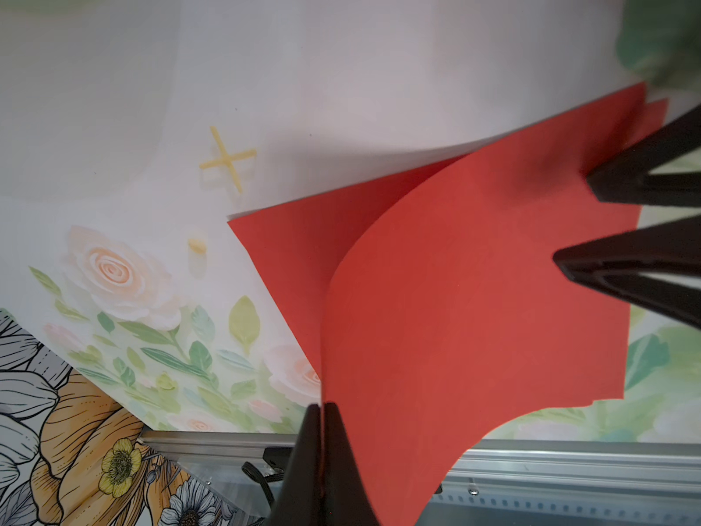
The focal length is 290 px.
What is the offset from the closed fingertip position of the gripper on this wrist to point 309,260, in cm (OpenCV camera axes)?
(-1.7, -5.0, 7.6)

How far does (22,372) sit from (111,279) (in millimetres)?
212

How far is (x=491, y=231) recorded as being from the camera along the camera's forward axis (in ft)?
0.472

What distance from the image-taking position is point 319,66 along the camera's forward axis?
0.114 m

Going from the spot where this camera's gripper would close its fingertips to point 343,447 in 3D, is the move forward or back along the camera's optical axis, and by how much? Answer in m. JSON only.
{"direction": "back", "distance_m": 0.021}

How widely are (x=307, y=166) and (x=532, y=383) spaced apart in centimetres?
18.6

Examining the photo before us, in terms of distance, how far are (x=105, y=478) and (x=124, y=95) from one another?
0.450 metres

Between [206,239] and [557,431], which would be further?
[557,431]

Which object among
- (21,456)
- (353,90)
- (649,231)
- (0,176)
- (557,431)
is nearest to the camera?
(649,231)

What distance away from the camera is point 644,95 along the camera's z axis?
110 millimetres

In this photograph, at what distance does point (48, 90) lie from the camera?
0.131m

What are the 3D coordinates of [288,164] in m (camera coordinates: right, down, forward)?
(-0.031, -0.045, 0.140)

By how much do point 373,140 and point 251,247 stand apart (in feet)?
0.304

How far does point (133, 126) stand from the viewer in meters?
0.137

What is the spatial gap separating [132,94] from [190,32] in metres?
0.043

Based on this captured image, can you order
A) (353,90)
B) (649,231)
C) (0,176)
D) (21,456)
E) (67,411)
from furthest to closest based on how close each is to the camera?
(67,411)
(21,456)
(0,176)
(353,90)
(649,231)

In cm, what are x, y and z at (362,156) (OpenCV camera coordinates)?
(0.5, -4.6, 13.4)

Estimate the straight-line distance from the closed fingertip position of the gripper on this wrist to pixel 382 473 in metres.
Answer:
0.142

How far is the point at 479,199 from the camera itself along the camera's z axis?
0.136m

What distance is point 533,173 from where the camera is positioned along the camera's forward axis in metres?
0.129

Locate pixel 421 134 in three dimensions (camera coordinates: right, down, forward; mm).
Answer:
(29, -51, 126)

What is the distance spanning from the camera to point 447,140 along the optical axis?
126 mm

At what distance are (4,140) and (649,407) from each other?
1.392 ft

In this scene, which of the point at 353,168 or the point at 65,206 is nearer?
the point at 353,168

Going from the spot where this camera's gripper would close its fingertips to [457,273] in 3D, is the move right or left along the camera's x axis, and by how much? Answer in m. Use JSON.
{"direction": "right", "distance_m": 0.061}

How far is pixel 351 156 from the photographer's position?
5.29 inches

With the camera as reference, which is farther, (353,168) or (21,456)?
(21,456)
